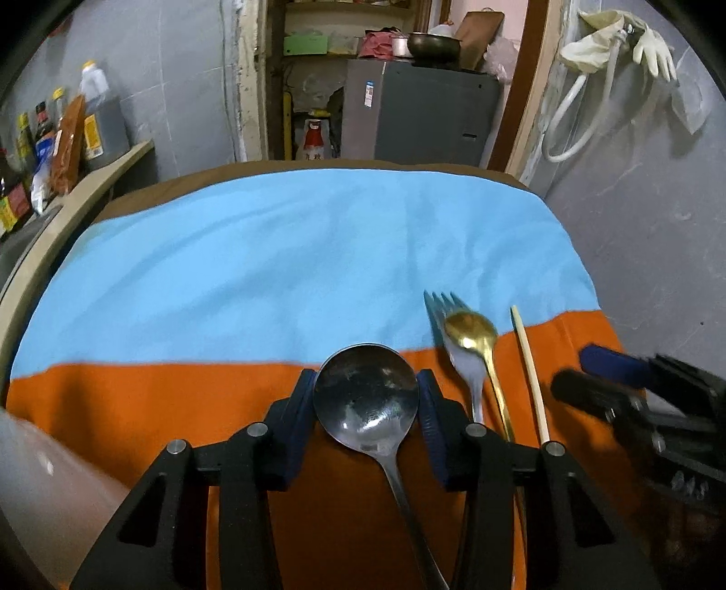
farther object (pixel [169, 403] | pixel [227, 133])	pixel [227, 133]
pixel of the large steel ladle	[366, 402]
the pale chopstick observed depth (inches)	5.3
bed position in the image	no bed visible
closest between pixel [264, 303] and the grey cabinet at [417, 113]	pixel [264, 303]
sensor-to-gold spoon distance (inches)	5.0
